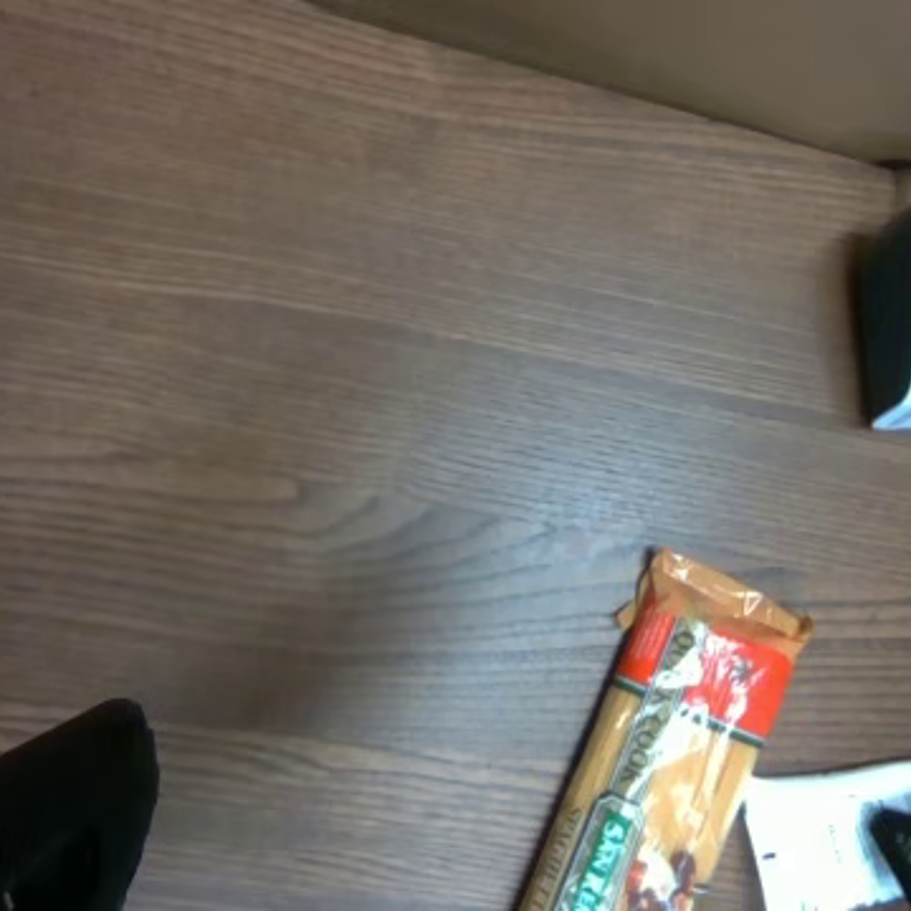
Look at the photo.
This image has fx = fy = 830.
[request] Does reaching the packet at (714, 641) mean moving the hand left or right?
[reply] right
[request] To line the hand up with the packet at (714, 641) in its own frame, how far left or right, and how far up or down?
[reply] right: 7.1 cm, down: 19.7 cm
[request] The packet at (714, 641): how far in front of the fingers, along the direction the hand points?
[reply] 26.6 cm
